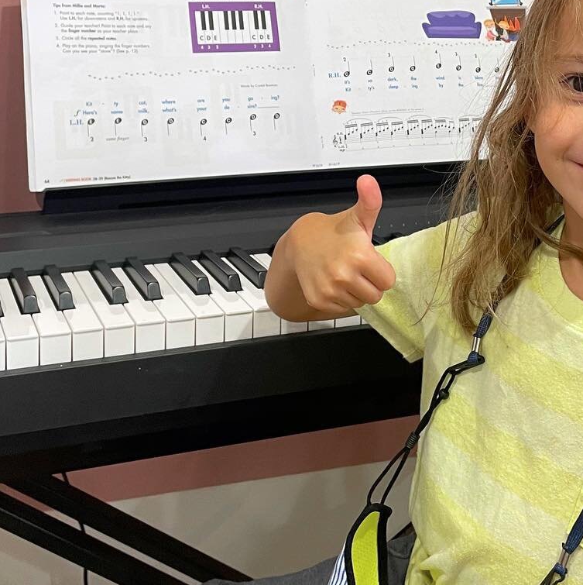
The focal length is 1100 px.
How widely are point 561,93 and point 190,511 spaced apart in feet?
3.74

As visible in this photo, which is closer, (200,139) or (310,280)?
(310,280)

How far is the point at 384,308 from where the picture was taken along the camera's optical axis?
1108 millimetres

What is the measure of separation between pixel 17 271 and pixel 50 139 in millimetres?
210

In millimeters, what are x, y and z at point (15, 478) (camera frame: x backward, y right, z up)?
(-1221, -295, -199)

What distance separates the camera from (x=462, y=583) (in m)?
1.01

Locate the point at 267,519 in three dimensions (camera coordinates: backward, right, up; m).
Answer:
(-1.91, -0.04, -0.39)

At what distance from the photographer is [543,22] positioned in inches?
36.6

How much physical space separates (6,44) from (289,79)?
0.39m

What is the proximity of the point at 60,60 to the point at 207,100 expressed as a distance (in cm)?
18

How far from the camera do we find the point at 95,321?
3.47 feet

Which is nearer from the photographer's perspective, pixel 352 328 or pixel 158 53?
pixel 352 328

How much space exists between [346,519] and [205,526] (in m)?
0.26

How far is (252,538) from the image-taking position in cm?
191

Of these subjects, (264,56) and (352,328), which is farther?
(264,56)

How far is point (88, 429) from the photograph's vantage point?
1.08 metres

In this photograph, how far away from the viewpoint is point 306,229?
107 cm

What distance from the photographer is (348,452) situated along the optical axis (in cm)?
194

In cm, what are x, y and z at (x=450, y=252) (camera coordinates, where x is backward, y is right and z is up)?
(-108, 16, 4)

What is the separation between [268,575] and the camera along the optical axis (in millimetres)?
1976

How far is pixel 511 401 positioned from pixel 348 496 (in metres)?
1.00
